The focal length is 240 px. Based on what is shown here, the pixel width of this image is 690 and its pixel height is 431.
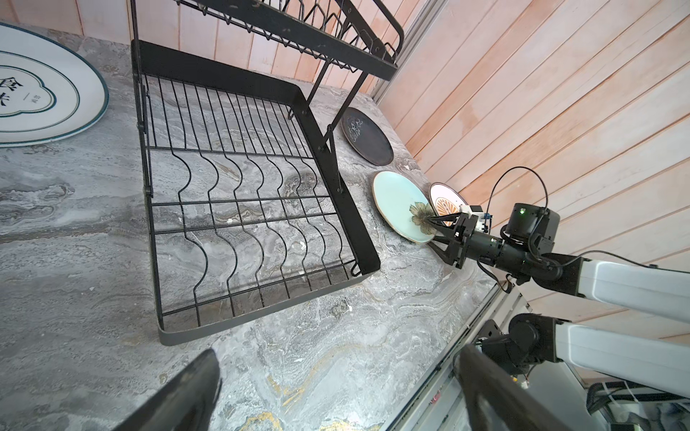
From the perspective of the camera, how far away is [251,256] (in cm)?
35.2

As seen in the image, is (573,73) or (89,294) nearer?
(89,294)

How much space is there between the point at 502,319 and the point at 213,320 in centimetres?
63.6

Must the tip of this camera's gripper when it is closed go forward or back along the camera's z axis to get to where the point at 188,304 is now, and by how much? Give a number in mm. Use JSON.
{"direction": "forward", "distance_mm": 191}

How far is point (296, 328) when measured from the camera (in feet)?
1.092

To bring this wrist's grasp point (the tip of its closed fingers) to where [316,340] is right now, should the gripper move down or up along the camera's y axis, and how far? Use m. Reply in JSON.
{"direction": "down", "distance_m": 0.104}

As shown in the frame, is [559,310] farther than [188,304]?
Yes

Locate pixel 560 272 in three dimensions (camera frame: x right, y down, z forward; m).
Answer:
(0.352, 0.074, 0.381)

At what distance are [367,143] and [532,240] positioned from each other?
42.8cm

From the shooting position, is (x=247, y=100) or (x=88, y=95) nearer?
(x=88, y=95)

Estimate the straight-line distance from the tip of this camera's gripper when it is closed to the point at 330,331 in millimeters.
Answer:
280

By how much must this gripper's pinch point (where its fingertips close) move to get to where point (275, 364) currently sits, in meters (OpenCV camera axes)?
(-0.076, 0.113, 0.205)

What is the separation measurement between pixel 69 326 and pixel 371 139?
0.659 m

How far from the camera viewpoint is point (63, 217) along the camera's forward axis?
0.880 ft

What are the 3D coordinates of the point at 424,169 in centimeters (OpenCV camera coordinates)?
(30.3, -17.1, 84.3)

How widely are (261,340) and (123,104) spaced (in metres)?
0.392

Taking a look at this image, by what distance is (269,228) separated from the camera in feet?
1.231

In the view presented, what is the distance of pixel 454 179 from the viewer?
2.565ft

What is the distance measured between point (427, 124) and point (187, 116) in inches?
27.36

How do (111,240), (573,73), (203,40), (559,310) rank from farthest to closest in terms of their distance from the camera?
(559,310), (573,73), (203,40), (111,240)

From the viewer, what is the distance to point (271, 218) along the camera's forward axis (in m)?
0.400

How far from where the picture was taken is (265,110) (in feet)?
1.722

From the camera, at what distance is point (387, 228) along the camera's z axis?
0.537 metres

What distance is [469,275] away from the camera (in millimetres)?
610

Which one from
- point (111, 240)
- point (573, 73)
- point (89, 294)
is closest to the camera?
point (89, 294)

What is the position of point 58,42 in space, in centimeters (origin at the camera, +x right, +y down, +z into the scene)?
(-42.8, -25.9, 37.1)

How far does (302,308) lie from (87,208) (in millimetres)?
283
